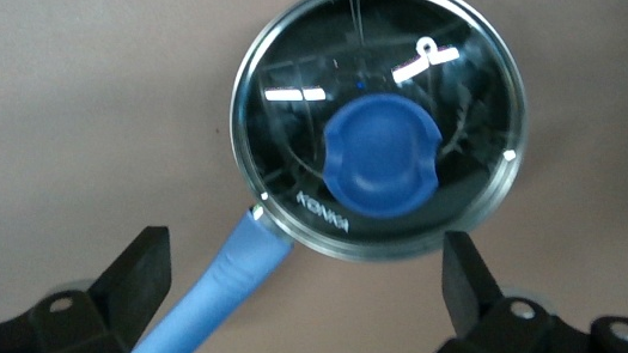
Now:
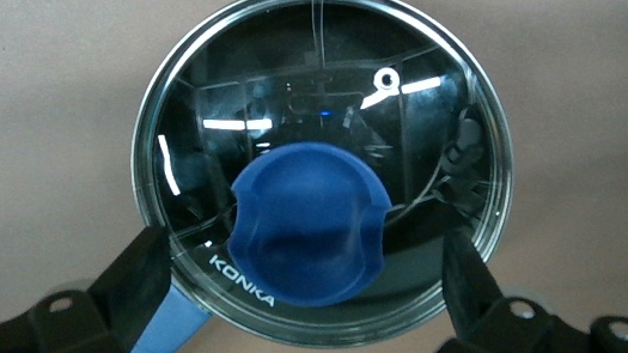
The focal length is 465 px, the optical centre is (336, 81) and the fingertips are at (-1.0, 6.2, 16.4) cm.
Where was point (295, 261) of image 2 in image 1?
[372, 184]
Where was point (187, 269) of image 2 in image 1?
[276, 207]
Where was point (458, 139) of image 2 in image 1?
[482, 91]
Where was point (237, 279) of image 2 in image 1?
[319, 211]
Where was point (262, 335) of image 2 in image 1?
[337, 253]
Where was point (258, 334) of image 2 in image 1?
[334, 253]
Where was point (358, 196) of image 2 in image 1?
[416, 131]
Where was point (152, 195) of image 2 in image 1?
[246, 152]
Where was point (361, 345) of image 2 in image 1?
[414, 256]
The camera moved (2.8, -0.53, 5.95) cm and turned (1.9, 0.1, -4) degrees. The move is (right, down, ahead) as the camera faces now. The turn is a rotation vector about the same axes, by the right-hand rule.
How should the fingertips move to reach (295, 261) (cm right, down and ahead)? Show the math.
Same point in image 1: (372, 184)
Lens distortion: small
Corrected for the turn = (372, 184) rotated by (-1.9, -0.1, 4) degrees = (364, 203)
Parallax in x = 364 - 295 = 69 px
Pixels from centre = 364 - 336 = 28 px
Depth = (focal length * move right - pixels from centre * move ahead) / parallax = (465 * 2.8 - 28 * 5.95) / 69 = (1302 - 166.6) / 69 = 1135.4 / 69 = 16.5 cm
Right of the camera = (x - centre x) * depth / focal length = (295 - 336) * 16.5 / 465 = -1.5 cm
Down from the camera = (y - centre y) * depth / focal length = (261 - 81) * 16.5 / 465 = 6.4 cm
Offset = (right, down, depth) - fingertips = (-1.5, 6.4, 16.5) - (-1.0, 6.2, 16.4) = (-0.5, 0.2, 0.1) cm
Is that point where the fingertips would close? yes
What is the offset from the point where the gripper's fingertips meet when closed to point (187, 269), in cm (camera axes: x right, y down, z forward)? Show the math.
Same point in image 1: (276, 207)
Lens distortion: small
Corrected for the turn = (276, 207) rotated by (-1.9, -0.1, 4) degrees = (265, 219)
Parallax in x = 265 - 187 = 78 px
Pixels from centre = 265 - 336 = -71 px
Depth = (focal length * move right - pixels from centre * move ahead) / parallax = (465 * 2.8 - (-71) * 5.95) / 78 = (1302 - (-422.45)) / 78 = 1724.45 / 78 = 22.1 cm
Right of the camera = (x - centre x) * depth / focal length = (187 - 336) * 22.1 / 465 = -7.1 cm
Down from the camera = (y - centre y) * depth / focal length = (269 - 81) * 22.1 / 465 = 8.9 cm
Offset = (right, down, depth) - fingertips = (-7.1, 8.9, 22.1) - (-1.0, 6.2, 16.4) = (-6.1, 2.7, 5.7) cm
Is that point where the fingertips would close? no
